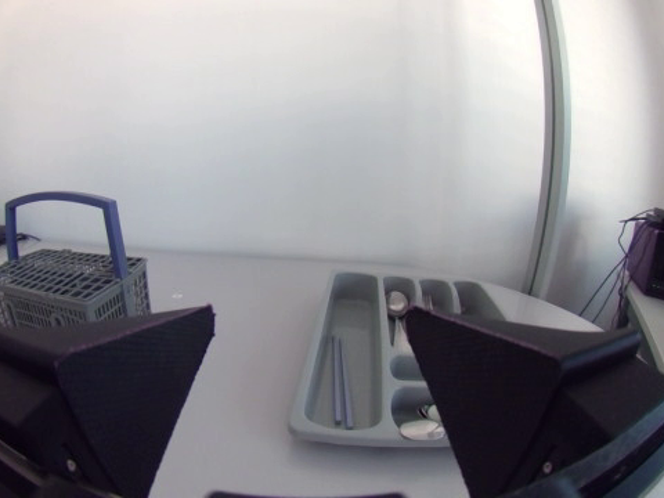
From the lens, the basket @ (67, 282) is about 0.264 m away.
The spot at (267, 381) lies at a distance from the basket @ (67, 282) of about 0.266 m.
The distance from the camera to the tray @ (360, 363) is 0.395 m.
How much farther the spot at (270, 350) is than the spot at (115, 242) from the camera: 0.124 m.
